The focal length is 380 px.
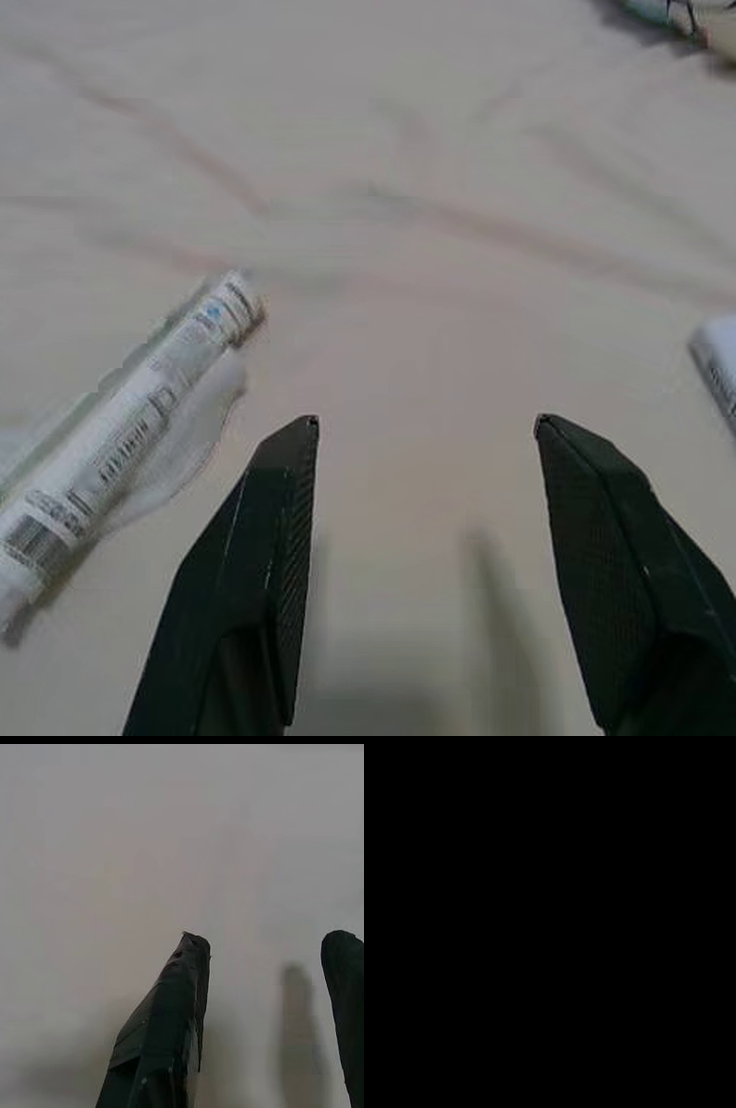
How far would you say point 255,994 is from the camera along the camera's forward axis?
0.145 m

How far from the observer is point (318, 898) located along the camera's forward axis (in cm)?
16.2

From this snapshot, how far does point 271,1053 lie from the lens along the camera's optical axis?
13.4 cm

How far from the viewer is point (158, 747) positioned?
23.3 cm

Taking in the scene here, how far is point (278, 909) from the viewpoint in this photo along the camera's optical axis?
0.532 feet

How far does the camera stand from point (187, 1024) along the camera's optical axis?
0.070 metres

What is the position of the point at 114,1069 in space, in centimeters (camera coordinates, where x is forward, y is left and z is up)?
(6.6, 1.1, -2.4)

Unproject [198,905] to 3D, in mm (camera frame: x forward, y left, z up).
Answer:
(169, -8, 9)

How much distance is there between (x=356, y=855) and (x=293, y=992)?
0.255ft

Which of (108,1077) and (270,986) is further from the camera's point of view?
(270,986)

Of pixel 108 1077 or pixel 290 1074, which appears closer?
pixel 108 1077

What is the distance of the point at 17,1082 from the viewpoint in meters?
0.141

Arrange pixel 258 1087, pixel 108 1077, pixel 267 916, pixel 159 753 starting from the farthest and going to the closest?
1. pixel 159 753
2. pixel 267 916
3. pixel 258 1087
4. pixel 108 1077

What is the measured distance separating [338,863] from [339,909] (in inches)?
1.02

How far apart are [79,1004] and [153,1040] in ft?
0.310

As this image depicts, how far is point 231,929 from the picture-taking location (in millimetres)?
160

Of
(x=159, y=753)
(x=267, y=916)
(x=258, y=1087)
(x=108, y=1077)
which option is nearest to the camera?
(x=108, y=1077)

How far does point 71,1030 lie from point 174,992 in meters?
0.087

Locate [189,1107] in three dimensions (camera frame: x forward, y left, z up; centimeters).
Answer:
(7.4, -0.2, -3.5)

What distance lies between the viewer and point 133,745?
237 mm

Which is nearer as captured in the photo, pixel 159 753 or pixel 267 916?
pixel 267 916

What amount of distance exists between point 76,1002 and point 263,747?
0.582ft

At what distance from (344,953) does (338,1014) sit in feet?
0.048
